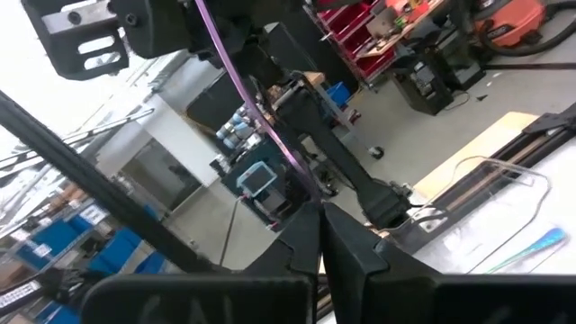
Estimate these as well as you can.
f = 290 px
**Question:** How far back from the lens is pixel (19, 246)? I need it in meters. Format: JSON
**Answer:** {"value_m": 2.65}

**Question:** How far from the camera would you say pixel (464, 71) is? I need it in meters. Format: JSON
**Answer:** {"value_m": 2.67}

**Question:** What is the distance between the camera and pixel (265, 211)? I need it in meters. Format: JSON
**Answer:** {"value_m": 2.87}

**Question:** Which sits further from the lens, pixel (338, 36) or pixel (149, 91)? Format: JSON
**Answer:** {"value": "pixel (149, 91)"}

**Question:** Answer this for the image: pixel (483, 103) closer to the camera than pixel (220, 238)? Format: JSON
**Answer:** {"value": true}

